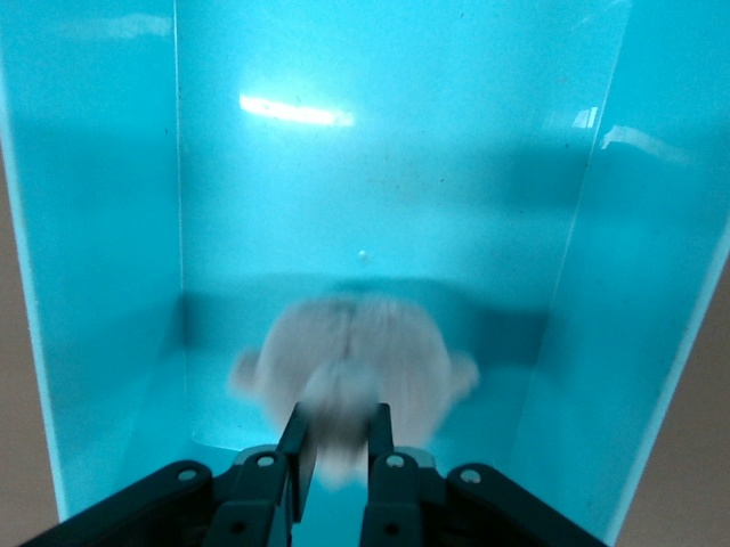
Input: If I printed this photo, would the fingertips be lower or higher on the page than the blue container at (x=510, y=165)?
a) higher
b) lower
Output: b
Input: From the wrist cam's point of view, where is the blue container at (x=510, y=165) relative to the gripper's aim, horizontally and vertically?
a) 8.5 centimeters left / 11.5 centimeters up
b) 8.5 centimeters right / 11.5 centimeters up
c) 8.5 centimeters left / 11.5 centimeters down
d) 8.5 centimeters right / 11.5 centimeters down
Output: b
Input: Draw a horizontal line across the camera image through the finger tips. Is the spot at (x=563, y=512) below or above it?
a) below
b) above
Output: a
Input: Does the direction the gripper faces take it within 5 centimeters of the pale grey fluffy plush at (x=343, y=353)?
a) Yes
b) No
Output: a
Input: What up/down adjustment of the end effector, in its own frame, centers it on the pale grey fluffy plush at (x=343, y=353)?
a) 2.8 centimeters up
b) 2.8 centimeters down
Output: a
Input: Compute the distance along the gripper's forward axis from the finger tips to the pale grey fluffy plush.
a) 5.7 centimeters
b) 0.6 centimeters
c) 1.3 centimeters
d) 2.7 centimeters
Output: d
